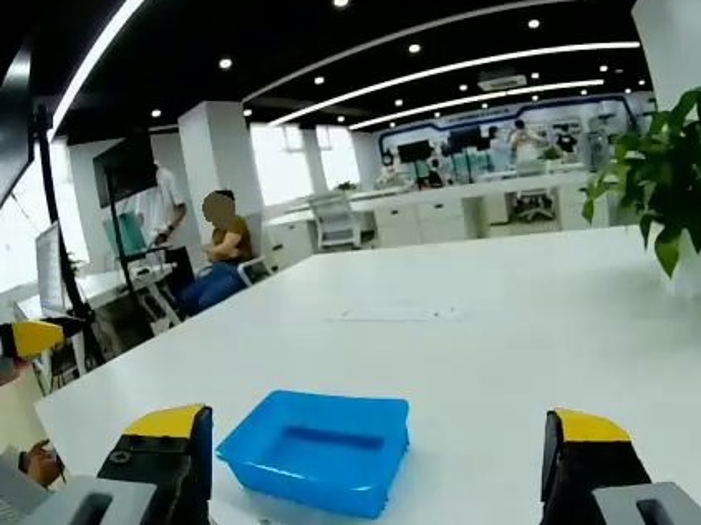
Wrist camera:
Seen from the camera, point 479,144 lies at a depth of 173.1 in.
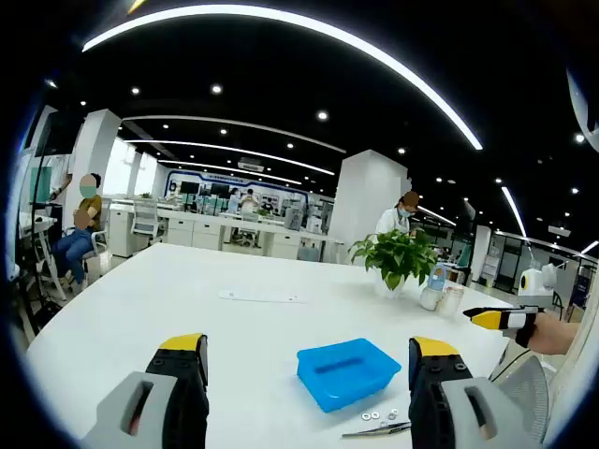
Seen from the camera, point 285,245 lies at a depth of 111.9 in.
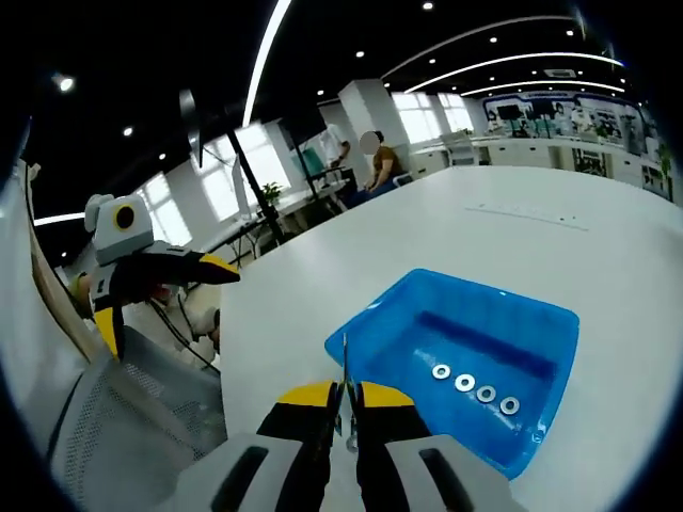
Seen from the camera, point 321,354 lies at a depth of 9.4 in.
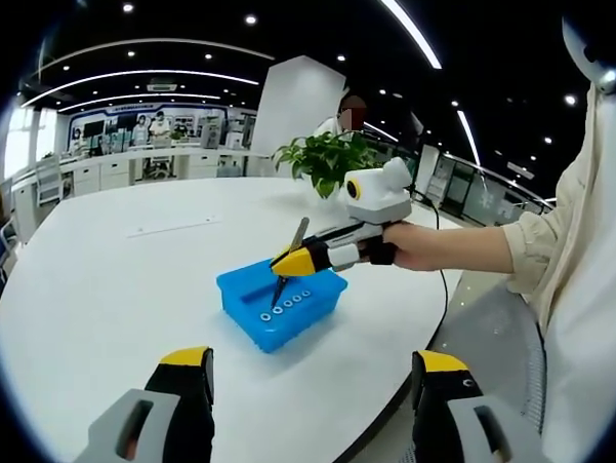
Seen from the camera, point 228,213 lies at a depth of 25.4 in.
